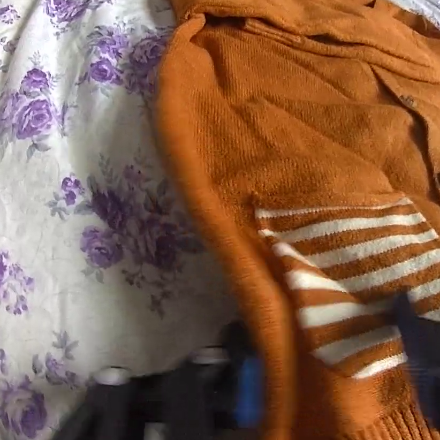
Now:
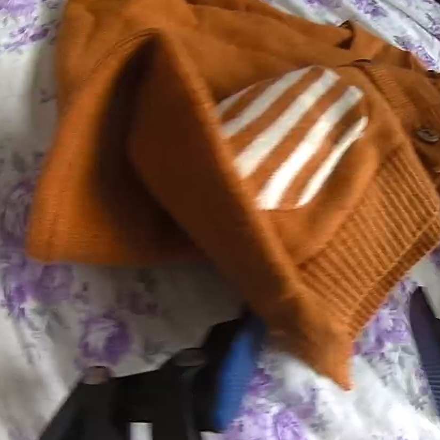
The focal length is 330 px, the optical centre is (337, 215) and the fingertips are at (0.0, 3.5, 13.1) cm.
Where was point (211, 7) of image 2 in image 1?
out of view
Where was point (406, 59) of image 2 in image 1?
[419, 21]
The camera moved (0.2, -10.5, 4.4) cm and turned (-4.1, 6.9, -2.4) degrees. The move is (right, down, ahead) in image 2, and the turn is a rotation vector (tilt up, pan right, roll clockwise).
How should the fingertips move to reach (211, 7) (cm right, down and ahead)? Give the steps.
Same point in image 1: out of view, so can't triangulate
Depth by eye ≈ 16.7 cm
Right of the camera ≈ -8.0 cm
Down from the camera ≈ -13.1 cm
Offset = (right, down, depth) − fingertips = (-8.0, -13.1, 16.7) − (0.0, 3.5, 13.1) = (-8.0, -16.6, 3.6) cm
If I closed now, would that point be between the fingertips? no
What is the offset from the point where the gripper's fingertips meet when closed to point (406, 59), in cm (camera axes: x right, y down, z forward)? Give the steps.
Same point in image 1: (419, 21)
Lens distortion: too large to triangulate
Depth by eye ≈ 28.1 cm
Right of the camera ≈ 6.5 cm
Down from the camera ≈ -14.7 cm
Offset = (right, down, depth) − fingertips = (6.5, -14.7, 28.1) − (0.0, 3.5, 13.1) = (6.5, -18.2, 15.0) cm
If I closed now, would that point be between the fingertips? no
